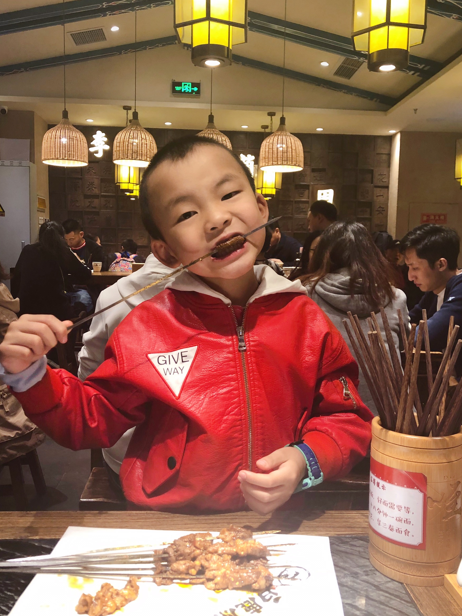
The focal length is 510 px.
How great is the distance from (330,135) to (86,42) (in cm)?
421

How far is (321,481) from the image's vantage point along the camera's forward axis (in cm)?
91

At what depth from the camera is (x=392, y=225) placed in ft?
28.6

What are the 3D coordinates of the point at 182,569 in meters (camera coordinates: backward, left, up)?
(-0.66, 0.06, -0.34)

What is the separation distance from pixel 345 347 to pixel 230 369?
256 mm

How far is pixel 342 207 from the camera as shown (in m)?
8.84

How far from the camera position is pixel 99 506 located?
105 cm

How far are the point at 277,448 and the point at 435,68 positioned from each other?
650 cm

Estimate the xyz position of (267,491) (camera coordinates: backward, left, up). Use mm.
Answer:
(-813, -58, -293)

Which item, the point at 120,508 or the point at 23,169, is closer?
the point at 120,508

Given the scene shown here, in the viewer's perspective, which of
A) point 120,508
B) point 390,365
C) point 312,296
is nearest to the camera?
point 390,365

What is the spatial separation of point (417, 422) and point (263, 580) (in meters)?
0.29

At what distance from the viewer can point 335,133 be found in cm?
879

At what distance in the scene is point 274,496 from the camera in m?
0.81

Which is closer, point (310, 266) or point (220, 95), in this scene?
point (310, 266)

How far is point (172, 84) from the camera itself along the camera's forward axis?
7575mm

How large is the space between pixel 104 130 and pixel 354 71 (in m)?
4.33

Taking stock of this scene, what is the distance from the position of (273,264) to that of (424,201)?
6358 millimetres

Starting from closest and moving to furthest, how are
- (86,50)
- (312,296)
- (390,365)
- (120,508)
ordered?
(390,365) < (120,508) < (312,296) < (86,50)

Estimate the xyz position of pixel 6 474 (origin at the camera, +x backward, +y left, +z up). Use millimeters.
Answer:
(-2866, 1263, -940)

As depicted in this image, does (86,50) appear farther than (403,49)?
Yes

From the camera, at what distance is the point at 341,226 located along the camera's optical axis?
222cm

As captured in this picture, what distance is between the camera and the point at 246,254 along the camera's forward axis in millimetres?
988
